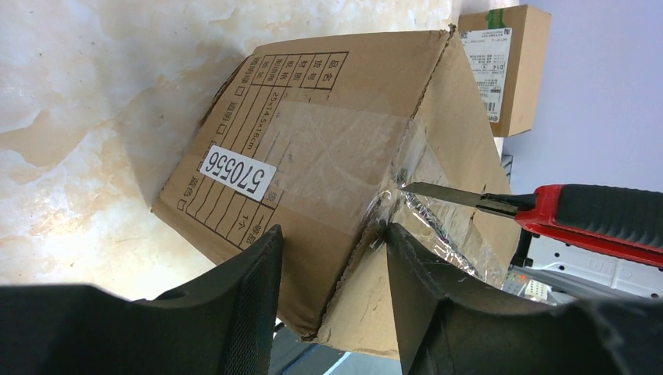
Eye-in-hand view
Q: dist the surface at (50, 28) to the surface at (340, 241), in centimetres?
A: ~20.5 cm
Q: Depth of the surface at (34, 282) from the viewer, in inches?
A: Around 8.2 in.
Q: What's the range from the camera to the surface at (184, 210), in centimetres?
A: Depth: 20.7 cm.
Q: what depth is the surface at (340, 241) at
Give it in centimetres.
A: Maybe 13.2 cm.
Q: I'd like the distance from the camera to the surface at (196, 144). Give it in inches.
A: 9.2 in, roughly.
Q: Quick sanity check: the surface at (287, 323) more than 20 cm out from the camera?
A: No
